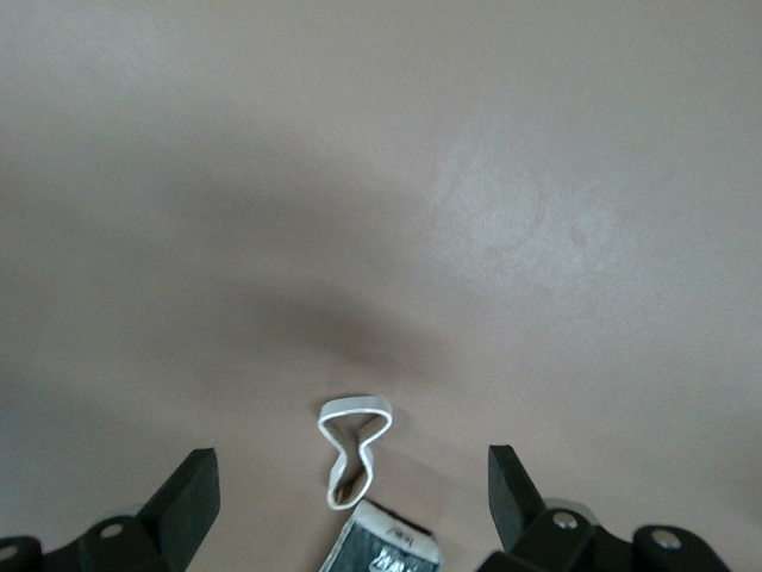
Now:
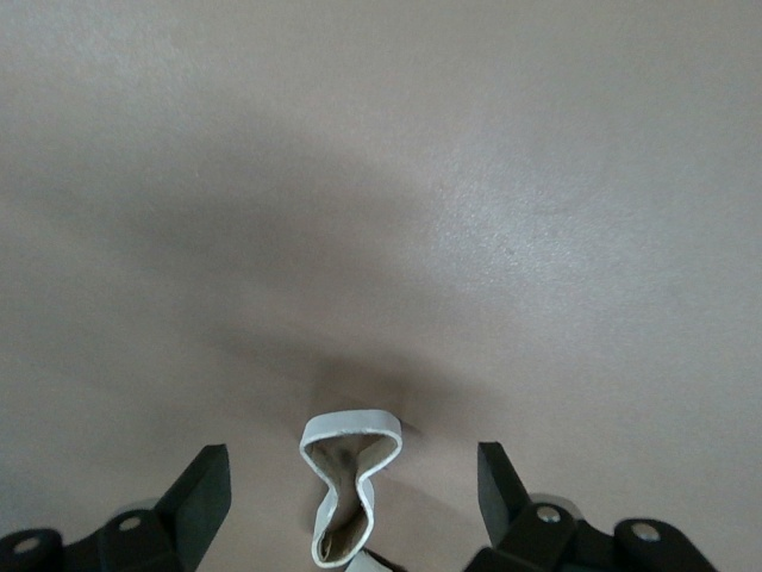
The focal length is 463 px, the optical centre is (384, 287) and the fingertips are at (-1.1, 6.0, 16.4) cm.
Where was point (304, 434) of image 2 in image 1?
[321, 413]
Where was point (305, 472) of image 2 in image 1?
[322, 440]
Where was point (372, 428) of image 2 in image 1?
[370, 409]
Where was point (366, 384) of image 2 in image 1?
[364, 366]
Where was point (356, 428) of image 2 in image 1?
[358, 409]
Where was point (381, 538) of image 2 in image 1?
[377, 487]
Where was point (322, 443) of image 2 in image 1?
[334, 420]
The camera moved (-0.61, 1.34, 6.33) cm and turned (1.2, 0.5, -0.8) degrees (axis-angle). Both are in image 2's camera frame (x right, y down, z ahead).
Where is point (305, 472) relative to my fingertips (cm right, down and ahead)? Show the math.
In image 1: (322, 440)
Lens distortion: small
Corrected for the turn = (322, 440) rotated by (-1.2, -0.5, 0.8) degrees = (315, 450)
Parallax in y = 450 − 472 = -22 px
Pixels from centre = 450 − 287 = 163 px
Depth = (focal length × move down − pixels from centre × move ahead) / parallax = (463 × 1.34 − 163 × 6.33) / (-22) = (620.42 − 1031.79) / (-22) = -411.37 / (-22) = 18.7 cm
Right of the camera = (x − centre x) × depth / focal length = (305 − 384) × 18.7 / 463 = -3.2 cm
Down from the camera = (y − centre y) × depth / focal length = (472 − 287) × 18.7 / 463 = 7.5 cm
Offset = (right, down, depth) − fingertips = (-3.2, 7.5, 18.7) − (-1.1, 6.0, 16.4) = (-2.1, 1.5, 2.3) cm
Between the fingers? no
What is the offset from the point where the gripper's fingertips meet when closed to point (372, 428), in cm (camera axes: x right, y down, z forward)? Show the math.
In image 1: (370, 409)
Lens distortion: small
Corrected for the turn = (370, 409) rotated by (-1.2, -0.5, 0.8) degrees = (364, 419)
Parallax in y = 419 − 428 = -9 px, too small to triangulate
Depth ≈ 16.6 cm
Right of the camera = (x − centre x) × depth / focal length = (372 − 384) × 16.6 / 463 = -0.4 cm
Down from the camera = (y − centre y) × depth / focal length = (428 − 287) × 16.6 / 463 = 5.1 cm
Offset = (right, down, depth) − fingertips = (-0.4, 5.1, 16.6) − (-1.1, 6.0, 16.4) = (0.7, -0.9, 0.2) cm
Between the fingers? yes
